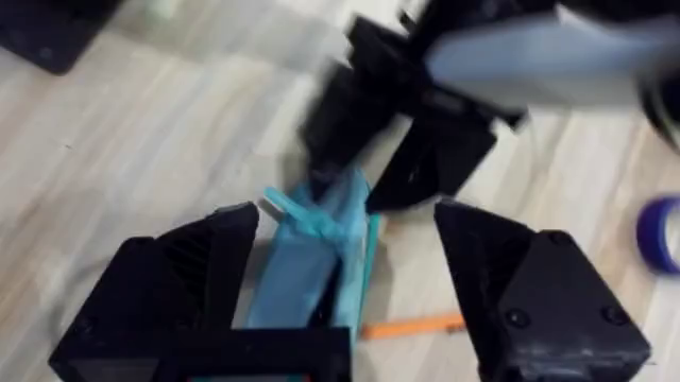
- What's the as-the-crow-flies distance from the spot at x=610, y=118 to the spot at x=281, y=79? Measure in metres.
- ~0.373 m
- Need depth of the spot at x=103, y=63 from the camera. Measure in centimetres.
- ~30.8 cm
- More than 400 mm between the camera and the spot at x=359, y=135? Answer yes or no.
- no
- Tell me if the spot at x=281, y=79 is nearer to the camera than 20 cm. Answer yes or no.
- no
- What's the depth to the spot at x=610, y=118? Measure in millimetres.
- ~443 mm
